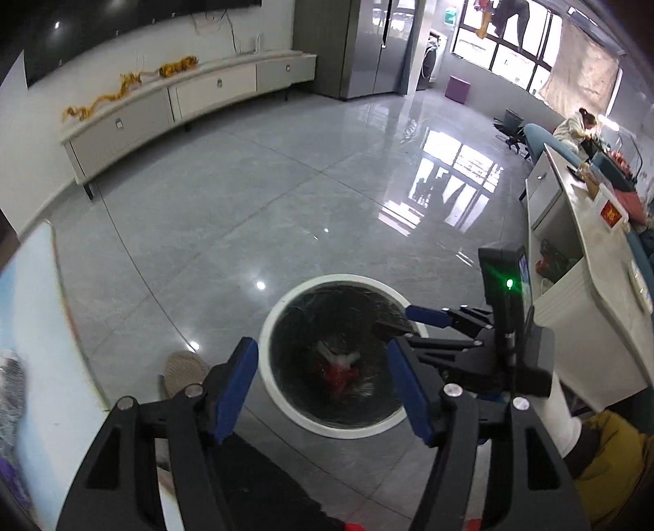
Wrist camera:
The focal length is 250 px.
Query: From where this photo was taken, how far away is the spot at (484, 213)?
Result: 1.005 metres.
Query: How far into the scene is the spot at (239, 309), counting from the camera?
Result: 0.638 metres.
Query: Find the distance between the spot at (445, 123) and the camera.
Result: 1.725 metres.
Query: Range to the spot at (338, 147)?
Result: 1.169 metres.
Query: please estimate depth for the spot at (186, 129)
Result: 1.241 metres.
